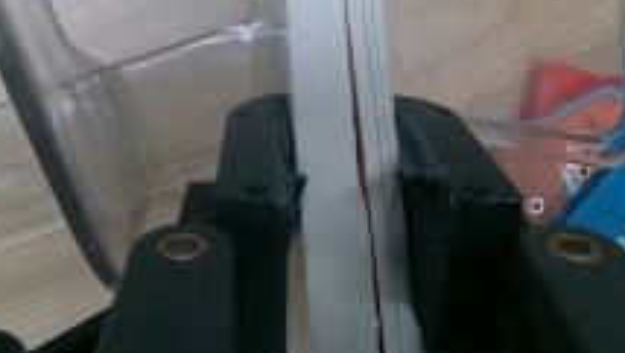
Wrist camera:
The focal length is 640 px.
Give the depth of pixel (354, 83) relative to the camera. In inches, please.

4 inches

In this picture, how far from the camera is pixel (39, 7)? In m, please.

0.20 meters

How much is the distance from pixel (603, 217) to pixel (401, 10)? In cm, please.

10 centimeters

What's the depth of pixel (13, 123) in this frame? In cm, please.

20 centimeters

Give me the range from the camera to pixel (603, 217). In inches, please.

9 inches

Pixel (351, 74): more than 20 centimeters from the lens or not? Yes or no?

no

